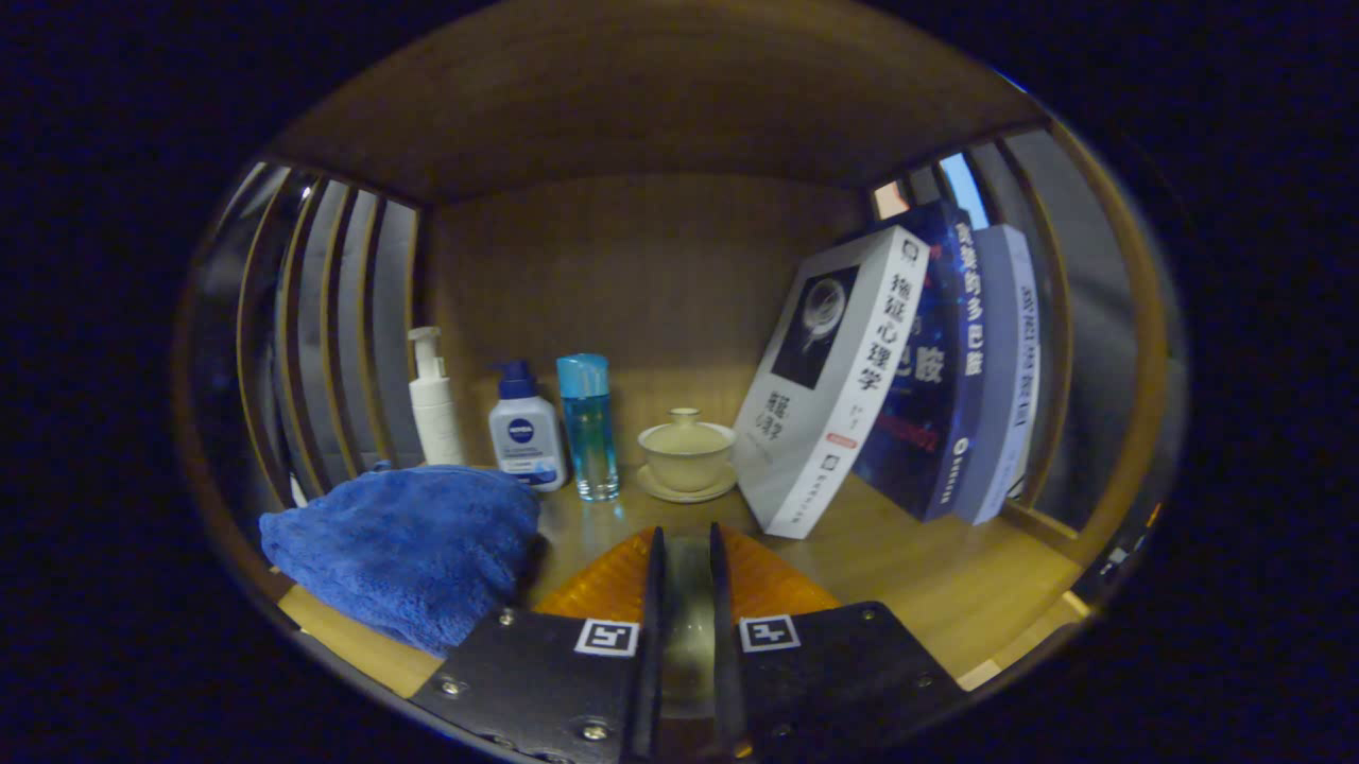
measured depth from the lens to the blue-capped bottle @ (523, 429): 274 mm
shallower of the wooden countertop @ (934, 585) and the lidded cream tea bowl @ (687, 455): the wooden countertop
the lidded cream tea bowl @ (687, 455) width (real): 67 mm
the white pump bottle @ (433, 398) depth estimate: 256 mm
